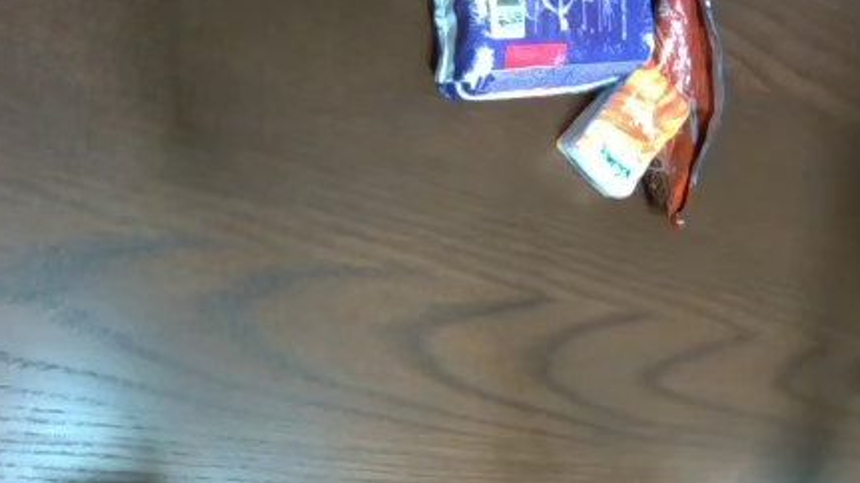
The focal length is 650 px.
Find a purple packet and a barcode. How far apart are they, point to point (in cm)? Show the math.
Purple packet: pixel (545, 18), depth ≈ 34.7 cm
Barcode: pixel (501, 16), depth ≈ 33.7 cm
Gap in the image plane ≈ 2.5 cm
Depth gap = 34.7 - 33.7 = 1.0 cm
Distance = √(gap in the image plane² + depth gap²) = √(2.5² + 1.0²) = 2.7 cm
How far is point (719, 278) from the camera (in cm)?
49.9
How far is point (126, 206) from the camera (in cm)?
32.6
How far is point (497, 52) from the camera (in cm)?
34.1
